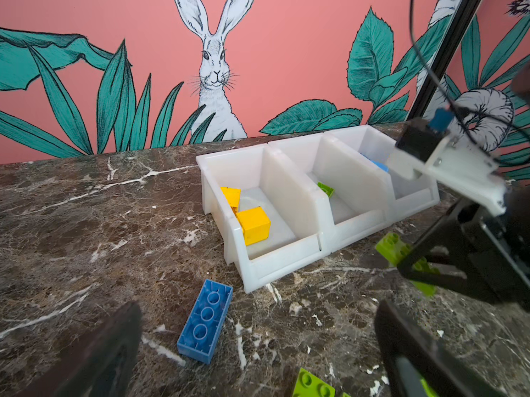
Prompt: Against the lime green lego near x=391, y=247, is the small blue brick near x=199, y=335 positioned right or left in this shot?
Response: left

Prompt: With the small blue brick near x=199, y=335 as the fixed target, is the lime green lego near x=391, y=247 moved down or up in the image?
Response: down

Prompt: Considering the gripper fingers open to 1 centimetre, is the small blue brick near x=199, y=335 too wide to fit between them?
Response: yes

